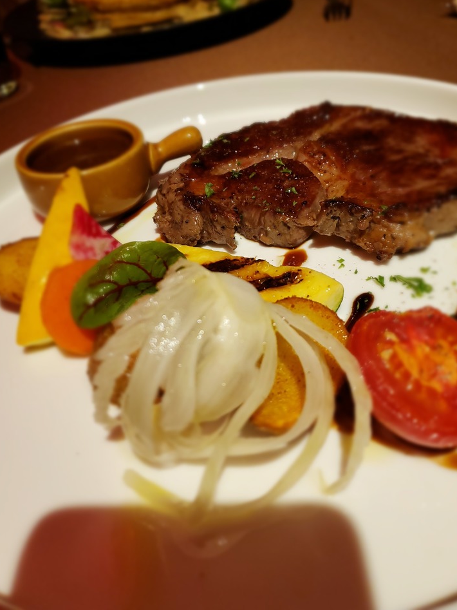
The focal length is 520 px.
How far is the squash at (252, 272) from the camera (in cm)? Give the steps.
Opposite edges: (186, 258), (343, 289)
Actual size ≈ 5.8 cm
Size in pixels = √((343 − 186)² + (289 − 258)²) = 160 px
Depth = focal length × actual size ÷ size in pixels = 520 × 5.8 ÷ 160 = 18.9 cm
